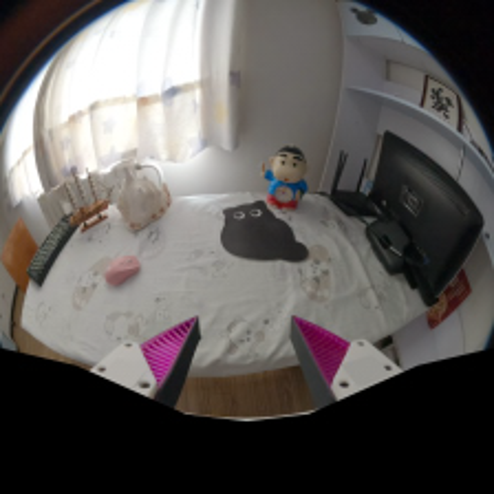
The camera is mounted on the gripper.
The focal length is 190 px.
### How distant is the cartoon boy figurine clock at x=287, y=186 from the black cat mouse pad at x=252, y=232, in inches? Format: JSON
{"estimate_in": 7}

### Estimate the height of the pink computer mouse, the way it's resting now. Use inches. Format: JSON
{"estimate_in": 1}

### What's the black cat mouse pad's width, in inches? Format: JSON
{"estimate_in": 7}

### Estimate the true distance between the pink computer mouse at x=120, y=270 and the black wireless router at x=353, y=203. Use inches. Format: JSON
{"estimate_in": 29}

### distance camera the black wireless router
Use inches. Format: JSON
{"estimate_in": 24}

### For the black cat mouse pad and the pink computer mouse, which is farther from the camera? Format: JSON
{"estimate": "black cat mouse pad"}

